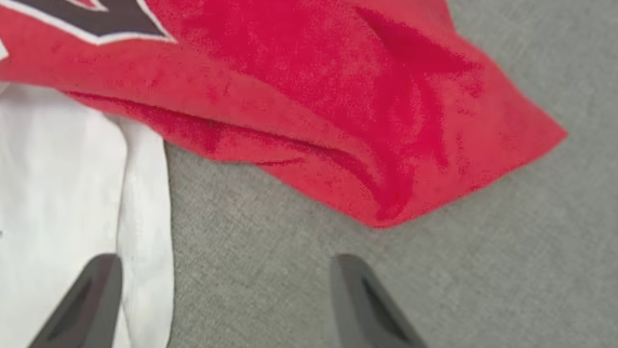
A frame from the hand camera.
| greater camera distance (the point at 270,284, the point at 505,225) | point at 505,225 |
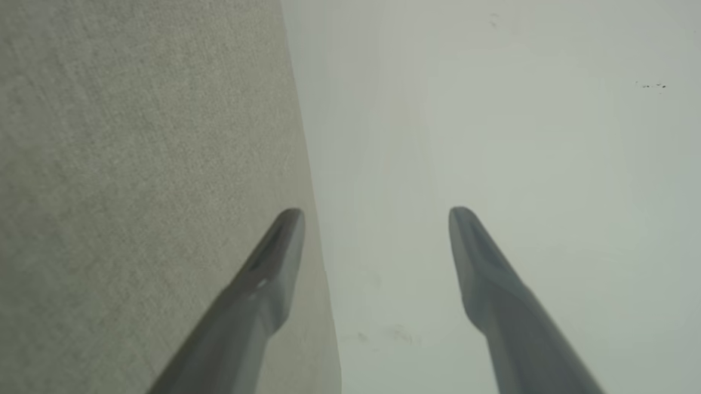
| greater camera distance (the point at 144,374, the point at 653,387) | point at 653,387 |
